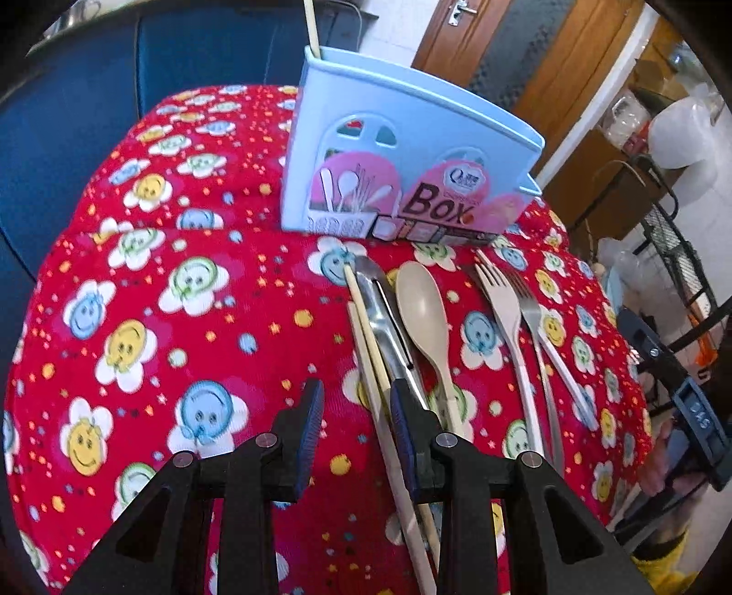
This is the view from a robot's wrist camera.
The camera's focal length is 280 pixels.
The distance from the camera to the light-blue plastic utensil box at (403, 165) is 137 mm.
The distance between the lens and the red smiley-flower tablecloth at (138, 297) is 120 mm.
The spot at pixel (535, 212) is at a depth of 299 mm.
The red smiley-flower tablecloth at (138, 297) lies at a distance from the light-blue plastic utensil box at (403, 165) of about 163 mm.
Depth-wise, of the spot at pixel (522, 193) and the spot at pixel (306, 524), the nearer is the spot at pixel (306, 524).
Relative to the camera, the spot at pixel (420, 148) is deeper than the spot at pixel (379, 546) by 34 mm.
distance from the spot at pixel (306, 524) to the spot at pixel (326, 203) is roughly 165 mm
